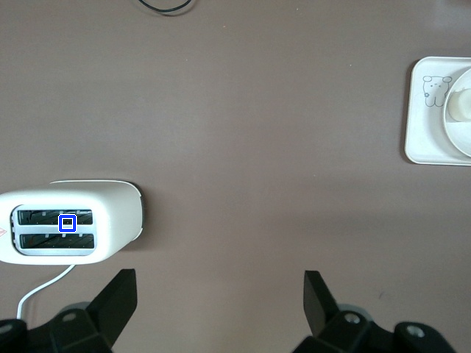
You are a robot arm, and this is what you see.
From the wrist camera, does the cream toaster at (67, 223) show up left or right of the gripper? left
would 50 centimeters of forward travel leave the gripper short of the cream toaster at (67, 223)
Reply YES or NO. NO
